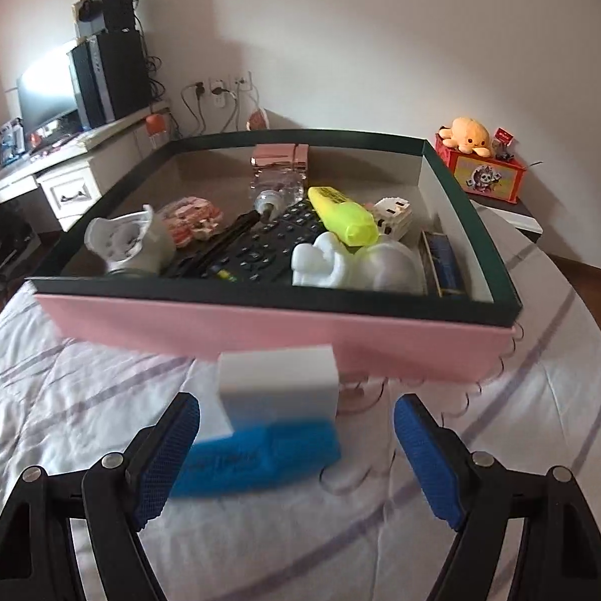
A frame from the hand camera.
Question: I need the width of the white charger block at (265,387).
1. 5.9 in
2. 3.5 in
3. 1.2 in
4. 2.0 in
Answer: 3.

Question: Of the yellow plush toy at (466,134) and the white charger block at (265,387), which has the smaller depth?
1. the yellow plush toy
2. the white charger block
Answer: 2.

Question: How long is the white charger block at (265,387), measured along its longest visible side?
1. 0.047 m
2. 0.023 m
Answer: 1.

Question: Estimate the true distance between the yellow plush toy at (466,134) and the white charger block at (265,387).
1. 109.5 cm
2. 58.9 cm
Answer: 1.

